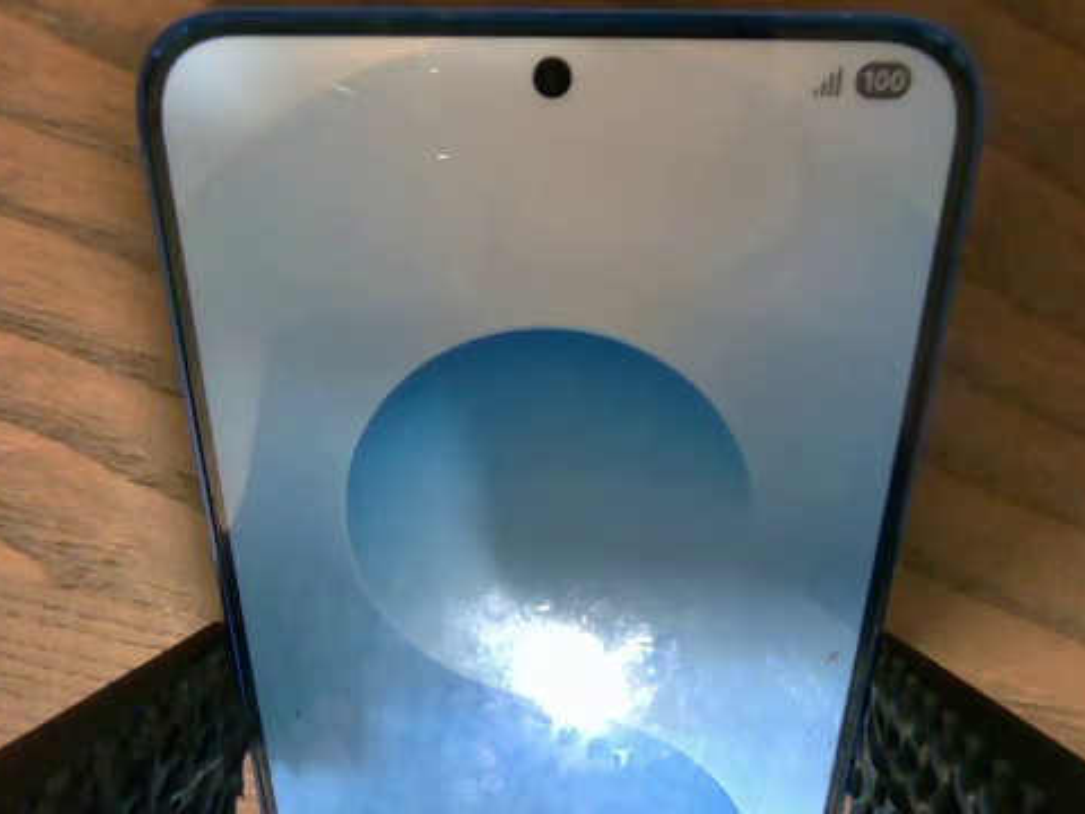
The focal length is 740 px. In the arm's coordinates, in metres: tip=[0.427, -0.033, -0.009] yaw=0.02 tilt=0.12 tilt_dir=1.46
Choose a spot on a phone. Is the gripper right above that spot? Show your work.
Phone: at (561, 234)
Spot straight below the gripper: (547, 668)
Gap right in the picture ≈ 0.001 m
Gap up in the picture ≈ 0.056 m
Picture right, in the arm's axes = (cos(yaw), sin(yaw)) = (cos(0.02), sin(0.02)) = (1.000, 0.020)
Picture up, in the arm's axes = (-sin(yaw), cos(yaw)) = (-0.020, 1.000)
Move = gap right × picture right + gap up × picture up = 0.001 × (1.000, 0.020) + 0.056 × (-0.020, 1.000) = (0.000, 0.056) m
Goal = tip + move = (0.427, -0.033) + (0.000, 0.056) = (0.427, 0.023) m
Length of the move = √(0.000² + 0.056²) = 0.056 m
Lined up (within 0.02 m)? 0.056 ≥ 0.02, so no
